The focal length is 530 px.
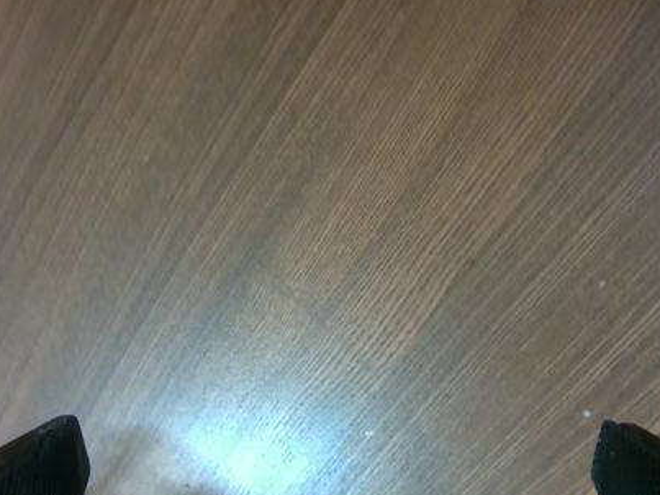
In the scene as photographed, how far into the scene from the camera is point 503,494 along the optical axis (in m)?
0.285

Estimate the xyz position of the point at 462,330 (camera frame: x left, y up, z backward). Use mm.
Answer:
(-72, -45, -285)

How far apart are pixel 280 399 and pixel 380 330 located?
0.080 metres

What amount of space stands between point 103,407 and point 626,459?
14.65 inches

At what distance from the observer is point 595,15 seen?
24.8 cm

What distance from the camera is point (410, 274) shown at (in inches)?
11.52

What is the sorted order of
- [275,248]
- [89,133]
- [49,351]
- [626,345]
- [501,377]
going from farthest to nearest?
[49,351] > [89,133] > [275,248] > [501,377] > [626,345]

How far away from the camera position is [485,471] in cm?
28.7

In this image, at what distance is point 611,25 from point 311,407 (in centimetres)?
26.1

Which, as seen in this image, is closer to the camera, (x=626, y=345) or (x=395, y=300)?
(x=626, y=345)

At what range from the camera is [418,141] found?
285 millimetres

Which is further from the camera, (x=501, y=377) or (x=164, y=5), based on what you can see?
(x=164, y=5)

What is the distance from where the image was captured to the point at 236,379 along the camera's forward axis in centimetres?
34.0

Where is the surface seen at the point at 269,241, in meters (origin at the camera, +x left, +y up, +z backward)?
(0.036, 0.003, -0.322)

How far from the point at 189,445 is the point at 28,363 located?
14.6 cm

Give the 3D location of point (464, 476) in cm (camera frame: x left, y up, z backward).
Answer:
(-7.5, -12.7, -29.2)

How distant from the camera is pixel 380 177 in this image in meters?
0.294

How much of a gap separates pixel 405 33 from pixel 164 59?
0.154 meters

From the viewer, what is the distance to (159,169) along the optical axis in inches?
13.63

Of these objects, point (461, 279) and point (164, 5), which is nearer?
point (461, 279)

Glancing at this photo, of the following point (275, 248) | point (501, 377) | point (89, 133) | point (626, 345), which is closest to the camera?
point (626, 345)

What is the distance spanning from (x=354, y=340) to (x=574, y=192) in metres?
0.143

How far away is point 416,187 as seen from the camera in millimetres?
287
